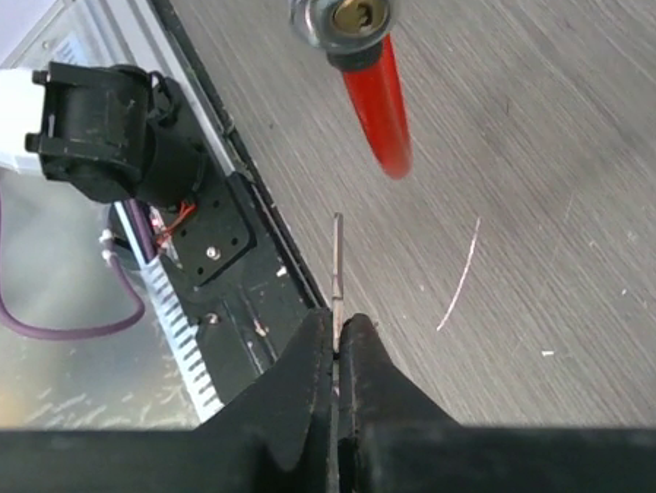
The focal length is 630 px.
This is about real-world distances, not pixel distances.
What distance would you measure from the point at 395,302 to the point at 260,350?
0.383ft

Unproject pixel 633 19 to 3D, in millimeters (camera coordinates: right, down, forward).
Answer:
(193, -143, 392)

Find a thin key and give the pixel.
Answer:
(338, 258)

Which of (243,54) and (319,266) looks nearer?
(319,266)

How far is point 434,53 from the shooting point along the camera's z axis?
0.460 meters

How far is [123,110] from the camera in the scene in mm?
446

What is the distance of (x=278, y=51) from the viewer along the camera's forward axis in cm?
53.8

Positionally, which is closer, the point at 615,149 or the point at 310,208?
the point at 615,149

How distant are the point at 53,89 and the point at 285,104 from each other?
176 mm

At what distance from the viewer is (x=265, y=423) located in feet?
0.270

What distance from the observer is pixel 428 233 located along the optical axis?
0.436 metres

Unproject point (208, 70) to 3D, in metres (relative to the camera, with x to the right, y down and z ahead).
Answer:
(-0.108, -0.159, 0.577)

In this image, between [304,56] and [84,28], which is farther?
[84,28]

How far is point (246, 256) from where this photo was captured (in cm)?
50.9

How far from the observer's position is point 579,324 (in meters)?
0.375

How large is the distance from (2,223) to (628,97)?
2.032ft

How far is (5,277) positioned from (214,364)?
0.302 m

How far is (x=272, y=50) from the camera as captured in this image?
542mm
